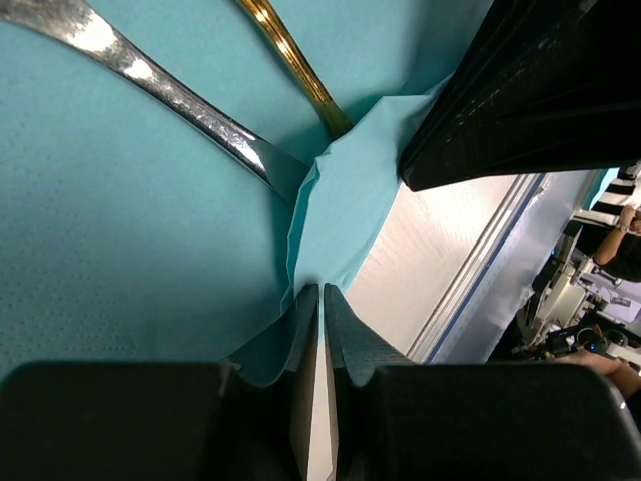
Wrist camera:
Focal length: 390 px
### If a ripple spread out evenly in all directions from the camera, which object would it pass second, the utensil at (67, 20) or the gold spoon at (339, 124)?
the gold spoon

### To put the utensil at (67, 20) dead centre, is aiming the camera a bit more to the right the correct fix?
no

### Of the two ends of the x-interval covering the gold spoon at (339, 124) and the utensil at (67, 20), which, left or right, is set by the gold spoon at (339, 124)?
right

